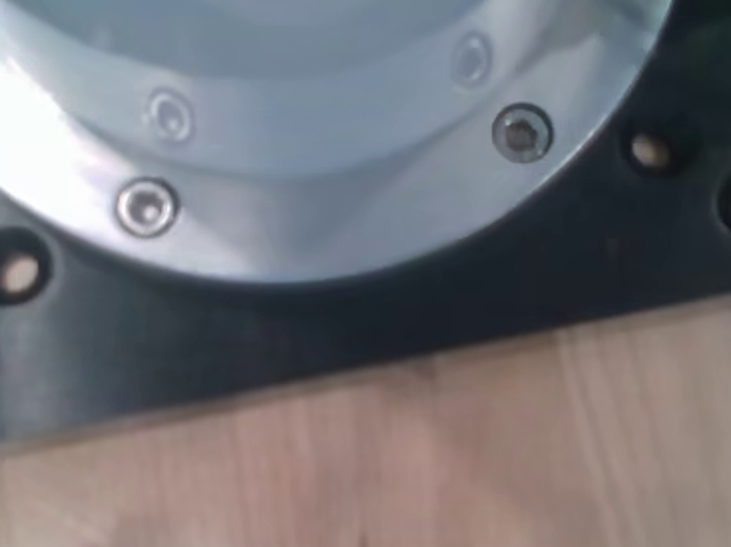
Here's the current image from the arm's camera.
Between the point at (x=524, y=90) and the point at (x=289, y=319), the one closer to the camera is the point at (x=524, y=90).
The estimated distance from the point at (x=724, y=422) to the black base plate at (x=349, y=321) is 0.060 metres.
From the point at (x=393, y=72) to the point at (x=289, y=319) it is 0.064 metres.
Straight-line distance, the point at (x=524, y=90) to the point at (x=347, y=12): 0.041 metres.
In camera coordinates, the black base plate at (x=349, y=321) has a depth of 0.166 metres.
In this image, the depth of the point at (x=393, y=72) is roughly 0.108 metres.
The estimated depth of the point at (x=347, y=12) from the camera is 0.094 metres.
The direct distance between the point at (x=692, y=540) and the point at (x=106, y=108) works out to 0.107 metres.
